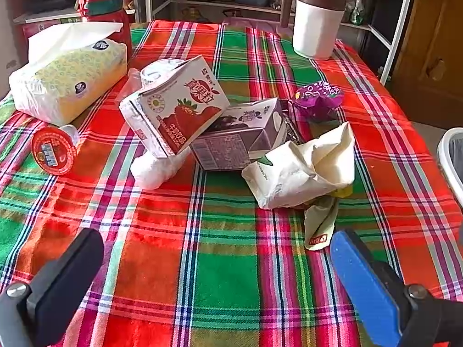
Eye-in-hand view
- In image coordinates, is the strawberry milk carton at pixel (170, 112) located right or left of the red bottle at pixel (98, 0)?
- right
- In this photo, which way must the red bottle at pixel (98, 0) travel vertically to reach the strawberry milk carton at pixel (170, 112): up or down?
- down
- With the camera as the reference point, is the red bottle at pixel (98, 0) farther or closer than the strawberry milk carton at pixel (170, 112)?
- farther
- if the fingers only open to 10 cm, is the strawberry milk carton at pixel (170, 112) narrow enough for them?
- yep
